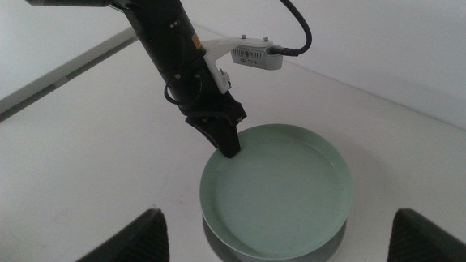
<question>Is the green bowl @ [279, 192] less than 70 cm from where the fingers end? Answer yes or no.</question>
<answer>yes</answer>
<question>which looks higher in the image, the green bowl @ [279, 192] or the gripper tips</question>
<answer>the green bowl @ [279, 192]</answer>
